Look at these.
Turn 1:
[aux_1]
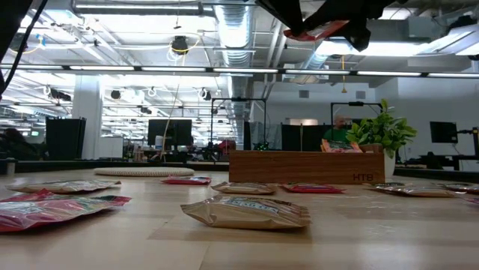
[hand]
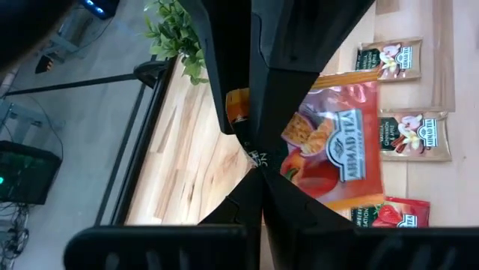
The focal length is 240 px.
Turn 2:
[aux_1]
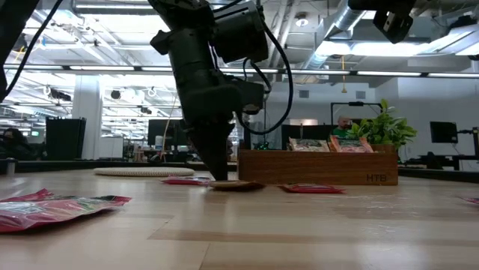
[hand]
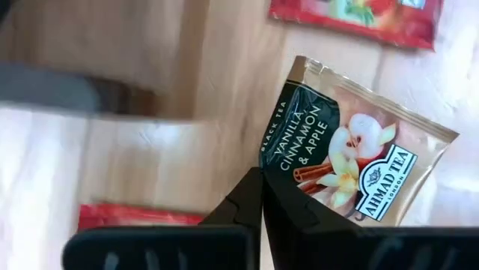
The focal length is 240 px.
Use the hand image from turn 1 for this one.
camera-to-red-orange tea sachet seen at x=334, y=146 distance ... 0.1 m.
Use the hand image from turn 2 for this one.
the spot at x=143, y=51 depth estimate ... 0.1 m.
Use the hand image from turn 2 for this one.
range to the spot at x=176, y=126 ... 0.1 m.
